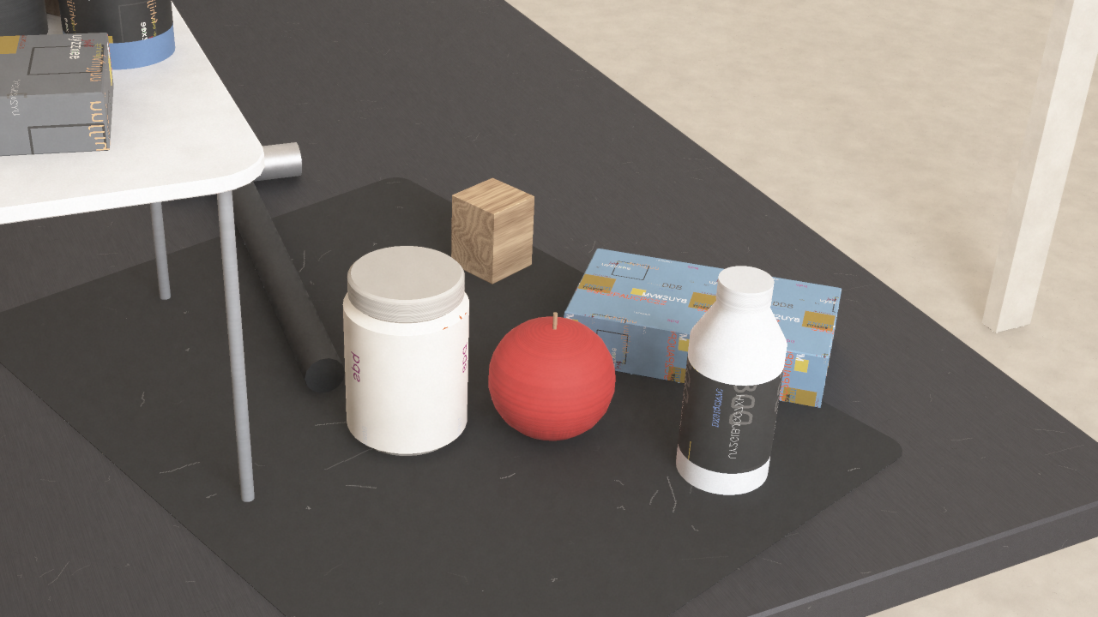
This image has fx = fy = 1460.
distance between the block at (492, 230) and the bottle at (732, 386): 26.9 centimeters
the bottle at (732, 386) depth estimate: 79.3 centimeters
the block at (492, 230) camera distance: 100.3 centimeters
